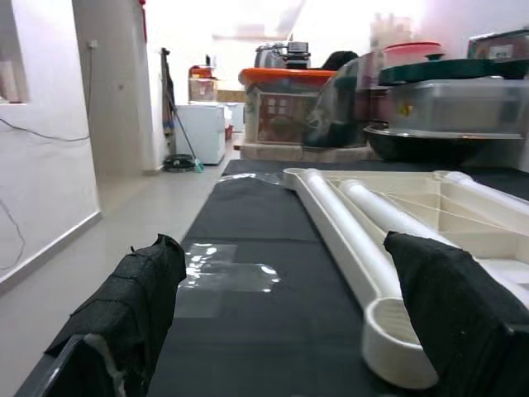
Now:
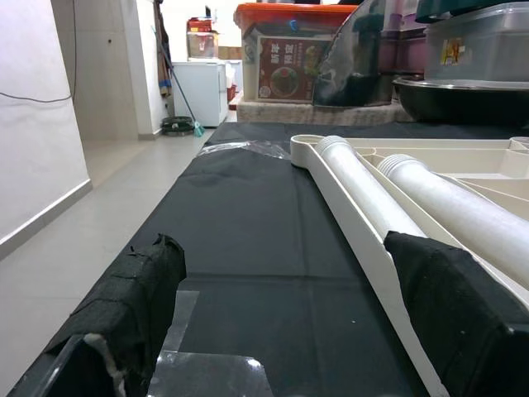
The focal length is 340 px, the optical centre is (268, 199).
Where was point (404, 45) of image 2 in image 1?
[375, 100]
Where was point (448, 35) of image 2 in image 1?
[402, 97]
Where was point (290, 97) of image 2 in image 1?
[284, 140]
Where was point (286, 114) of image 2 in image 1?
[280, 154]
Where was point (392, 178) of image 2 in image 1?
[347, 196]
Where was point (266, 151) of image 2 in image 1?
[267, 179]
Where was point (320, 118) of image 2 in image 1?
[308, 157]
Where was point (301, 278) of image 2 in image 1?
[290, 241]
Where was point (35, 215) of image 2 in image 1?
[54, 240]
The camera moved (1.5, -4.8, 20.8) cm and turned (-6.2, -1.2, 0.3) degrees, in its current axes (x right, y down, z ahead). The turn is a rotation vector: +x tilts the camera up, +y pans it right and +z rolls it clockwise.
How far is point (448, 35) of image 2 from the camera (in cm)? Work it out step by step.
Match in image 1: (402, 97)
Lens distortion: small
Without the rotation = (402, 97) rotated by (6.2, 1.2, -0.3) degrees = (415, 54)
Disparity in x = 415 − 448 = -33 px
Pixels from centre = 415 − 268 = 147 px
Depth = (focal length × move right − pixels from centre × move ahead) ÷ disparity = (340 × 1.5 − 147 × 20.8) ÷ (-33) = (510 − 3057.6) ÷ (-33) = -2547.6 ÷ (-33) = 77.2 cm
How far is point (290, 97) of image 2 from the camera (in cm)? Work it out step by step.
Match in image 1: (284, 140)
Lens distortion: small
Without the rotation = (284, 140) rotated by (6.2, 1.2, -0.3) degrees = (291, 101)
Disparity in y = 101 − 97 = 4 px, too small to triangulate
Depth by eye ≈ 104.7 cm
